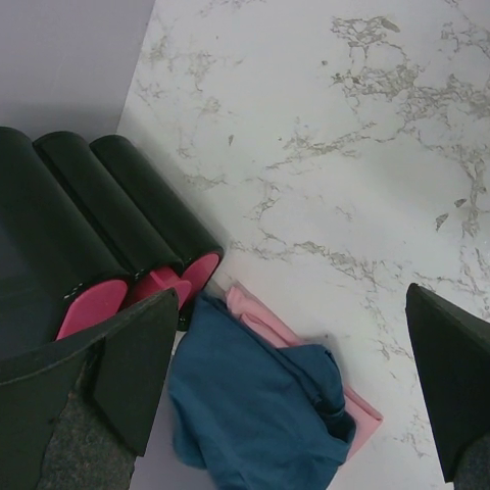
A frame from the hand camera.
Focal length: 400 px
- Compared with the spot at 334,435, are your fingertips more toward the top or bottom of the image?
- The fingertips are closer to the top edge than the spot at 334,435.
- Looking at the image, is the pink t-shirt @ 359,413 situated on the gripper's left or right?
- right
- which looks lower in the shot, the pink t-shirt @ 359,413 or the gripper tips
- The pink t-shirt @ 359,413 is lower in the shot.
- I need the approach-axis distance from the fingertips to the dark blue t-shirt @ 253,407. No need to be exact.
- Estimated 0.06 meters.
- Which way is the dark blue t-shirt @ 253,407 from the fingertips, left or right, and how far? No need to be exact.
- Roughly 0.04 meters to the left.
